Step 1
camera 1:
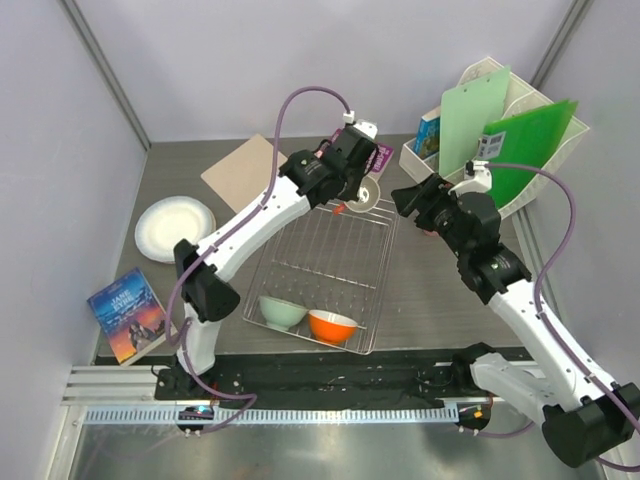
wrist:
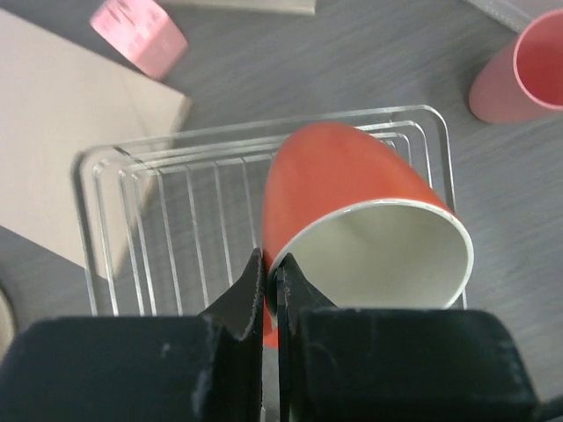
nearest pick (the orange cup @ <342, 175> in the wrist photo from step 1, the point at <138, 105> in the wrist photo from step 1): orange cup @ <342, 175> in the wrist photo from step 1
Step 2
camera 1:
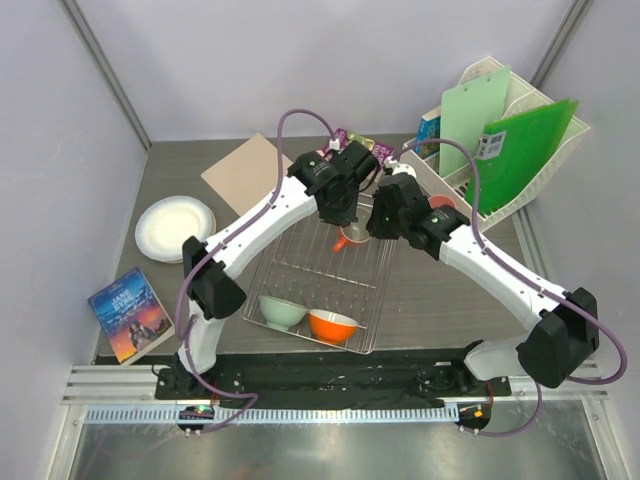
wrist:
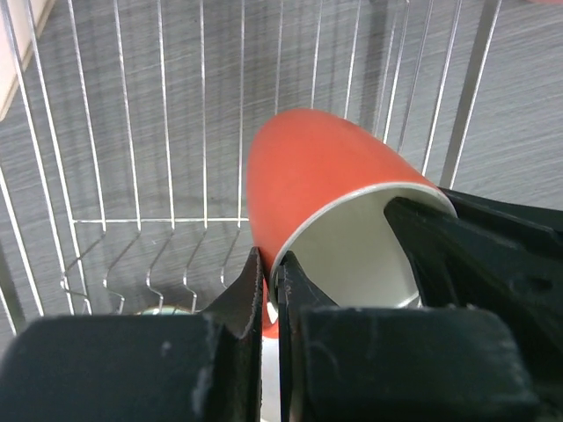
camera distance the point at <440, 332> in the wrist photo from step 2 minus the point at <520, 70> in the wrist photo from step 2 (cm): -28
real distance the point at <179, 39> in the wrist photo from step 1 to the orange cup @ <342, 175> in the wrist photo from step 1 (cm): 33
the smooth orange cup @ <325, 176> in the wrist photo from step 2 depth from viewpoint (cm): 13
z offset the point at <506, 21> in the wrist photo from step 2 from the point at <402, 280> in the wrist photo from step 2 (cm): 13
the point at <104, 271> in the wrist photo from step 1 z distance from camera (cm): 41
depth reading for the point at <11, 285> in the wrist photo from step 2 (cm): 36
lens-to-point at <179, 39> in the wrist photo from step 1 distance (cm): 37
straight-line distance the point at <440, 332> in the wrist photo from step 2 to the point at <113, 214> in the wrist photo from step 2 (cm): 35
